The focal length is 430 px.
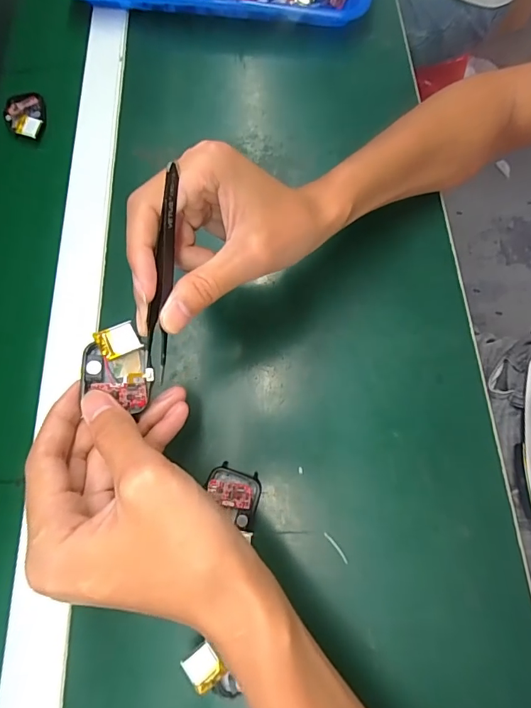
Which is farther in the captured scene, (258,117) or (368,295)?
(258,117)

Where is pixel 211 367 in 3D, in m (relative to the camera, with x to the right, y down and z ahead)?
(-0.042, 0.009, 0.339)

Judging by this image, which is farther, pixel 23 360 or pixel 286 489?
pixel 23 360

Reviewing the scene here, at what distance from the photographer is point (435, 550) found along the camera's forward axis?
310mm

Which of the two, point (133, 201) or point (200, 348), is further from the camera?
point (200, 348)

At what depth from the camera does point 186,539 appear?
191 millimetres

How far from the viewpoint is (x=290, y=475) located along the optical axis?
32.2 centimetres

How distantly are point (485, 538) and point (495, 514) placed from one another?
0.055 feet

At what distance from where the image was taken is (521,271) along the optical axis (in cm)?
109.3

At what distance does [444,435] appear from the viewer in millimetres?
324

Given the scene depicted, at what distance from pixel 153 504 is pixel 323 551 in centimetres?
16.1

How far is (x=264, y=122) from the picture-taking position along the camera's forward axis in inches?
15.56

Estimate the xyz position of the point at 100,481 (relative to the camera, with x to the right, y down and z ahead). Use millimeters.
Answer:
(-88, 66, 238)

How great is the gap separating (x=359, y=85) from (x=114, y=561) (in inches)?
18.26

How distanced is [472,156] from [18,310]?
1.535 ft

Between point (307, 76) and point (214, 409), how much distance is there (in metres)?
0.353

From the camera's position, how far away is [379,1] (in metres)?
0.422

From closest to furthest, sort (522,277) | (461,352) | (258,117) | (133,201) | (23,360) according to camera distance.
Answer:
(133,201)
(461,352)
(258,117)
(23,360)
(522,277)

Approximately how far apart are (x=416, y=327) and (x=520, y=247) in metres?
0.969

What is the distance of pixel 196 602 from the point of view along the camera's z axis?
0.197 metres

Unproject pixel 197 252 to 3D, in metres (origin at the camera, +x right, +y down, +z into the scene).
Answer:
(-0.041, -0.062, 0.254)

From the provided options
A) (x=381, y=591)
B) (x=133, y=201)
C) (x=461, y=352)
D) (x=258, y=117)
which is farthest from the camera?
(x=258, y=117)

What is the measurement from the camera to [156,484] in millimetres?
193
